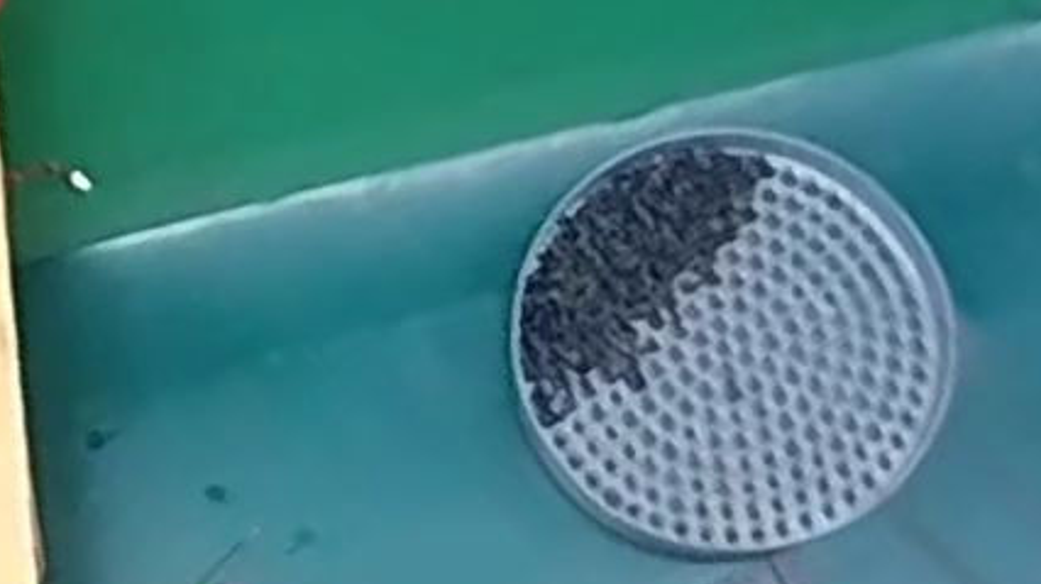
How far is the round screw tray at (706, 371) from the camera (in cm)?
45.0
